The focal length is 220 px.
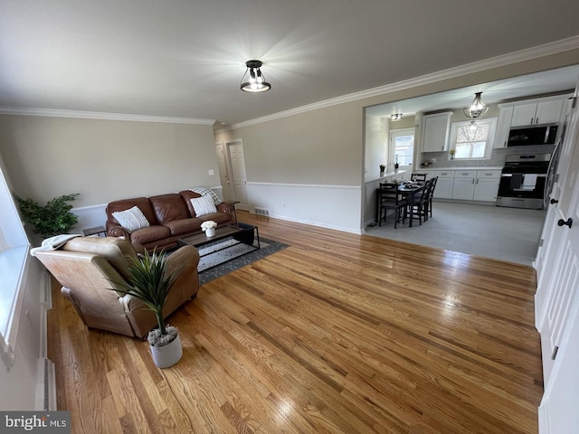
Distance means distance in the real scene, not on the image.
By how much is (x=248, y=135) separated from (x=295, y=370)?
5432 mm

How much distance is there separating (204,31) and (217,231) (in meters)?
2.51

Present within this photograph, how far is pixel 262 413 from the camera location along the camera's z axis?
1.34 m

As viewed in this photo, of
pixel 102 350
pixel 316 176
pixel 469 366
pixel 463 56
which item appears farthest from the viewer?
pixel 316 176

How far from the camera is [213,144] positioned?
5340 mm

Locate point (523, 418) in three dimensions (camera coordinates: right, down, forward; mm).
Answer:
(1310, 1128, 1250)

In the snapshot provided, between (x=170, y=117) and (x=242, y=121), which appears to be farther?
(x=242, y=121)

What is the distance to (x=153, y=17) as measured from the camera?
153cm

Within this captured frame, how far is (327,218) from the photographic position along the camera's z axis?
473 cm

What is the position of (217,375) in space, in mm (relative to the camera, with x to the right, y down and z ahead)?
(-514, 1135, 1595)

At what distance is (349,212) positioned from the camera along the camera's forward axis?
4.34 metres

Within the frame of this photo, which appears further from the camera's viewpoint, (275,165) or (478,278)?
(275,165)

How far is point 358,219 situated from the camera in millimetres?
4219

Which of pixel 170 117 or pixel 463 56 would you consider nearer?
pixel 463 56

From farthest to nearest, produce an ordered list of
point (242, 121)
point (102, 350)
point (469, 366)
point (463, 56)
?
1. point (242, 121)
2. point (463, 56)
3. point (102, 350)
4. point (469, 366)

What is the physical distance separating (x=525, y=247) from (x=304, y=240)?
3.28 meters

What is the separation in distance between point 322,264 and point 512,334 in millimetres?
1905

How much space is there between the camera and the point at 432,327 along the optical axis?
6.29ft

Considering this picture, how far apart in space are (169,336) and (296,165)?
4049 mm

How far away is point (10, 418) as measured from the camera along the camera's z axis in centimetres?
101

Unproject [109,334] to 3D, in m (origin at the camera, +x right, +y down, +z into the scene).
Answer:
(-1.62, 1.07, 2.02)

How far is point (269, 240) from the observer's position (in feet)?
13.6

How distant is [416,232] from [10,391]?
479cm
